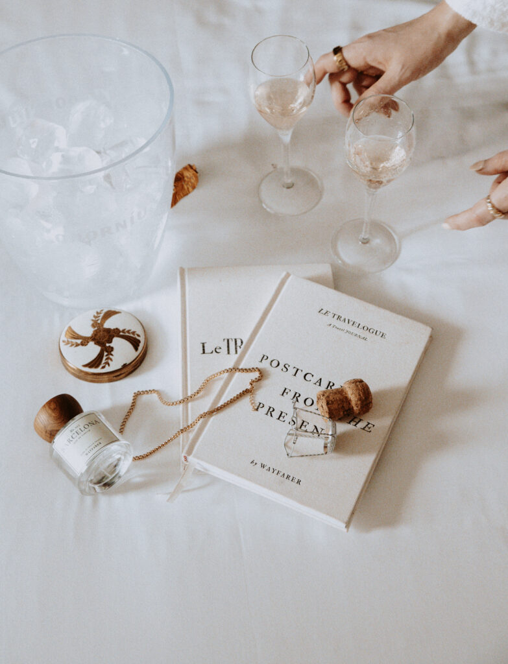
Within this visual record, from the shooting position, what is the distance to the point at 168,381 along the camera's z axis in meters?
0.71

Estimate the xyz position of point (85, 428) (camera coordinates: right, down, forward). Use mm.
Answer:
(-183, 105, 623)

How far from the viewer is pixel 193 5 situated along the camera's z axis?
3.22 feet

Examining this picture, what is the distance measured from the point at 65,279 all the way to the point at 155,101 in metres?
0.25

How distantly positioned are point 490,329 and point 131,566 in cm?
51

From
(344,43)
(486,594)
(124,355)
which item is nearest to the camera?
(486,594)

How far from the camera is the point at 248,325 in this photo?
727 mm

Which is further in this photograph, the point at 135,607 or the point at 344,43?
the point at 344,43

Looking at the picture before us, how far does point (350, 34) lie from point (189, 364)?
0.64 m

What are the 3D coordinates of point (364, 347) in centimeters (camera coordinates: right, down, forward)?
(13, 2, 70)

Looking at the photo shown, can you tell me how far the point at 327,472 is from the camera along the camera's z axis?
0.62 meters

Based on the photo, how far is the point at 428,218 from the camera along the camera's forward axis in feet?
2.68

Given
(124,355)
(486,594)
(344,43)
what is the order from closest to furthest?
1. (486,594)
2. (124,355)
3. (344,43)

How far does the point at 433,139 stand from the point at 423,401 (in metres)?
0.42

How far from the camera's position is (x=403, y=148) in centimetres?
67

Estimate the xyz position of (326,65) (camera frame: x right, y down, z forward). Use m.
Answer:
(0.11, -0.39, 0.85)

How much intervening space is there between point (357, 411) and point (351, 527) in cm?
12

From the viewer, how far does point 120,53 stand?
2.35 ft

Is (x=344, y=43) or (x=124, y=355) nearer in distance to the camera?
(x=124, y=355)

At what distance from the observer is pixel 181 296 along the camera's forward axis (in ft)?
2.44

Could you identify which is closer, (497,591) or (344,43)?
(497,591)

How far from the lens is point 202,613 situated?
0.58 metres

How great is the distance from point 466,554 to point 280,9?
889 millimetres
